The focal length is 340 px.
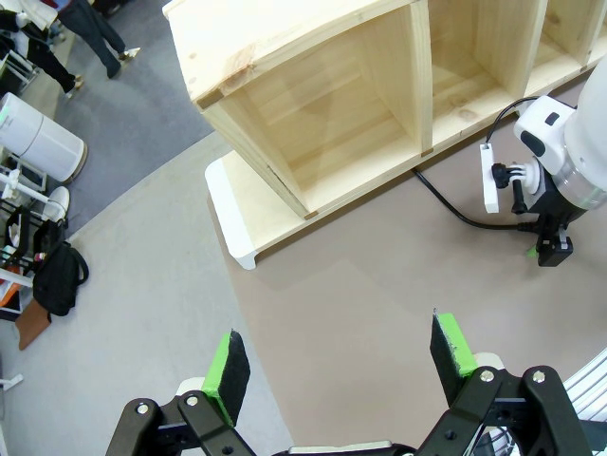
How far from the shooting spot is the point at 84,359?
1.614 meters

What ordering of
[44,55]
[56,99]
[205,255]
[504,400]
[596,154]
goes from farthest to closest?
[56,99] > [44,55] > [205,255] > [596,154] > [504,400]

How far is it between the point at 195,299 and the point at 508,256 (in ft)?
4.383

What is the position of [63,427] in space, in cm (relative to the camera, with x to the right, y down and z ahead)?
(-152.0, 123.0, 153.2)

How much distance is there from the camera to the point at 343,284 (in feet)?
1.667

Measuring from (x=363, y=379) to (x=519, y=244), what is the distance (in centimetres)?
30.3

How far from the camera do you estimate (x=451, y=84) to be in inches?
18.61

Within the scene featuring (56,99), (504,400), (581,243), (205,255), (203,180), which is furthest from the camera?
(56,99)

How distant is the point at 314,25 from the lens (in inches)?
8.95

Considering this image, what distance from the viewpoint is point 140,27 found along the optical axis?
2.501 m

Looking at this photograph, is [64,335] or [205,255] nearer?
[205,255]

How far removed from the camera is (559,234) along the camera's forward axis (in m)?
0.325

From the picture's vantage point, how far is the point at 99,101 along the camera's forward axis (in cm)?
231.5

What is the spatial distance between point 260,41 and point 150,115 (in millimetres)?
2086

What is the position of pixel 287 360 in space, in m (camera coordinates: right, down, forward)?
(-0.024, 0.194, 0.500)

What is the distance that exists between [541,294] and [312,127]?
0.431 metres

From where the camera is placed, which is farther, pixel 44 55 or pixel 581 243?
pixel 44 55

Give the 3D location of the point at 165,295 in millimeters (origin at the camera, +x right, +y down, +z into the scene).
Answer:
(-664, 301, 1548)

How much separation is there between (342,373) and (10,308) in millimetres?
2701

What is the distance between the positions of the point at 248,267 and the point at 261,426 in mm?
887

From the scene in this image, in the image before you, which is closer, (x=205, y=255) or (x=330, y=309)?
(x=330, y=309)

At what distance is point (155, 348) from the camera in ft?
4.875

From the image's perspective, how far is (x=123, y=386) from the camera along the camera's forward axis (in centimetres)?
148.2
